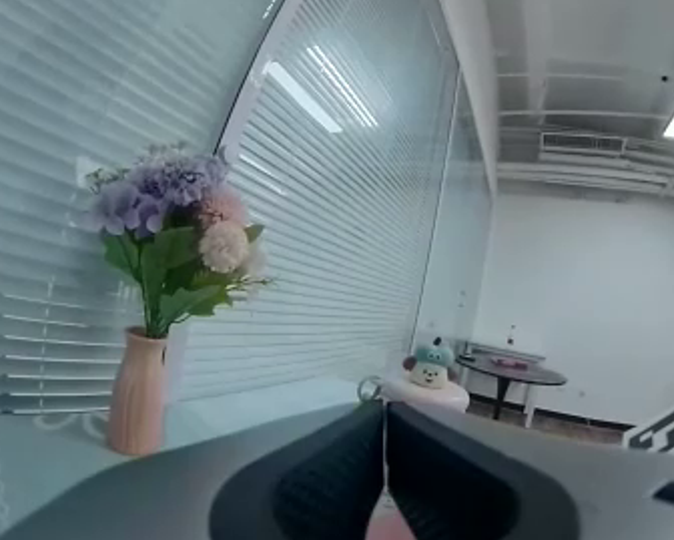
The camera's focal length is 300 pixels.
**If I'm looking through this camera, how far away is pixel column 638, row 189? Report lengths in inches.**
about 86.8 inches

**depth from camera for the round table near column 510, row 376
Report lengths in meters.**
about 1.667 meters

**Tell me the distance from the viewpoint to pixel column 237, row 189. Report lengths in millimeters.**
about 484 millimeters

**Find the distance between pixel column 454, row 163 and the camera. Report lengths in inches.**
about 60.8 inches

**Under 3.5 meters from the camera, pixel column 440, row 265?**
yep

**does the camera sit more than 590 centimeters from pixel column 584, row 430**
nope

